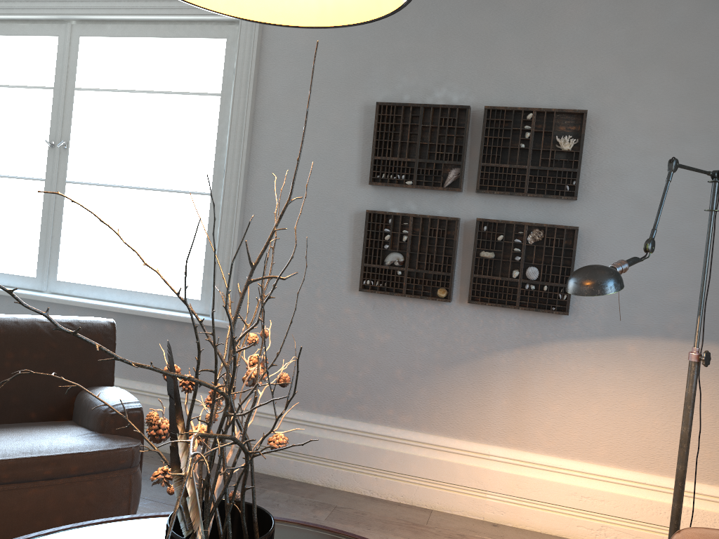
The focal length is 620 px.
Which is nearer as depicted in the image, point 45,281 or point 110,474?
point 110,474

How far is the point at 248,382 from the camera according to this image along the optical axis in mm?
1128

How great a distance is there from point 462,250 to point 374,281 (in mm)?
462

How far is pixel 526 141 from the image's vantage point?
2.98 metres

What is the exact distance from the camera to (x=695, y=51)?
2808mm

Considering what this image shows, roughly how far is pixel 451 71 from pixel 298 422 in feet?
6.43

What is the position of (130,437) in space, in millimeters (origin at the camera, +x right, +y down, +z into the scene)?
(-865, 652, 2357)

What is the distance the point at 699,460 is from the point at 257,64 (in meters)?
2.91

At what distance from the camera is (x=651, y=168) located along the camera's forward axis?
2.85 meters

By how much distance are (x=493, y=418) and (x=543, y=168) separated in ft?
4.02

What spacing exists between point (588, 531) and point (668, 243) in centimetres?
138

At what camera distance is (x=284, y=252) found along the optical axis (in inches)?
131

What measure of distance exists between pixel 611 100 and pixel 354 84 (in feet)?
4.12

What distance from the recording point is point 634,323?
287 centimetres

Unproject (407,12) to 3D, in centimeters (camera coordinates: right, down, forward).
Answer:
(24, -128, 316)

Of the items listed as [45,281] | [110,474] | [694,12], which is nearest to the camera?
[110,474]

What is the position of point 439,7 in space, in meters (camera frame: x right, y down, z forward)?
(0.40, -1.29, 3.12)

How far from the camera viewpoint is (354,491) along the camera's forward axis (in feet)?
10.4

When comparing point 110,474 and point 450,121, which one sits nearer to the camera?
point 110,474

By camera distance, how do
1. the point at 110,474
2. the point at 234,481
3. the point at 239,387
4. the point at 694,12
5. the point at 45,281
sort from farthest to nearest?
the point at 45,281
the point at 239,387
the point at 234,481
the point at 694,12
the point at 110,474

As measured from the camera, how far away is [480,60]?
10.0 feet

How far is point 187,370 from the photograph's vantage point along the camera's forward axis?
3.48 metres
